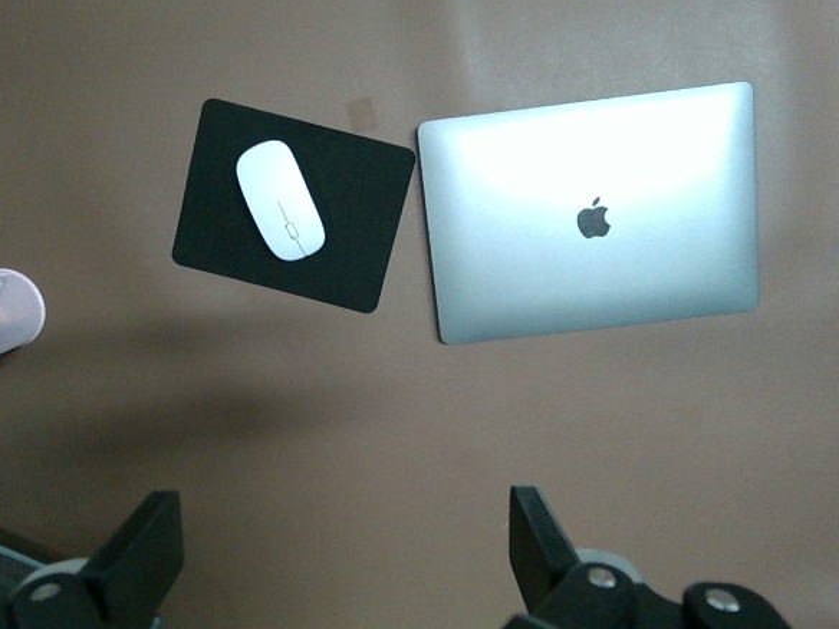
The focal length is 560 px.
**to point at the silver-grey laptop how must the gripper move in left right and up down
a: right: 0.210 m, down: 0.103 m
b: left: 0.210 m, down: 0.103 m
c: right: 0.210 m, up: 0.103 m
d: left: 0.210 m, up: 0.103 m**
c: right: 0.210 m, up: 0.103 m

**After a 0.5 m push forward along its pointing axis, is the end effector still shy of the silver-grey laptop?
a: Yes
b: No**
b: No

